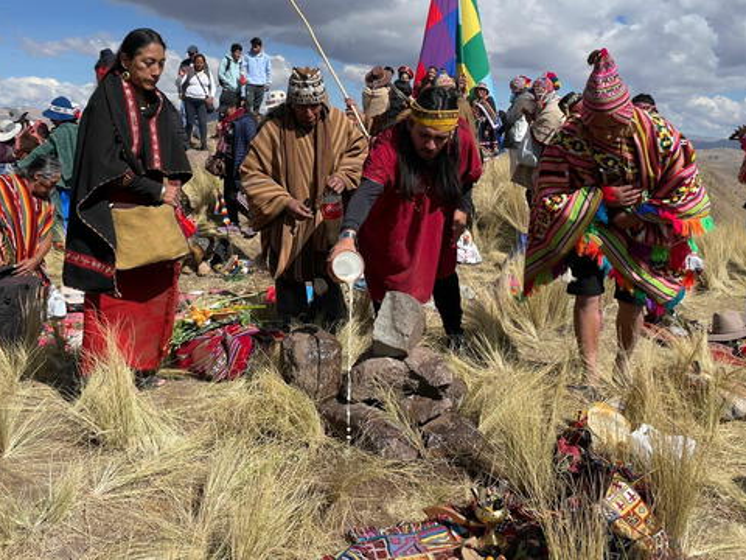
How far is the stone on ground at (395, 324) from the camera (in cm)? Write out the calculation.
Opposite edges: (398, 291), (398, 358)
Actual size ≈ 32.5 cm
Size in pixels = 358 - 291 = 67 px
Focal length ≈ 670 px
Distance = focal length × actual size / size in pixels = 670 × 32.5 / 67 = 325.0 cm
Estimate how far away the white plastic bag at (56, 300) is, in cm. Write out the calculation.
Opposite edges: (54, 286), (54, 319)
Actual size ≈ 24.6 cm
Size in pixels = 319 - 286 = 33 px
Distance = focal length × actual size / size in pixels = 670 × 24.6 / 33 = 499.5 cm
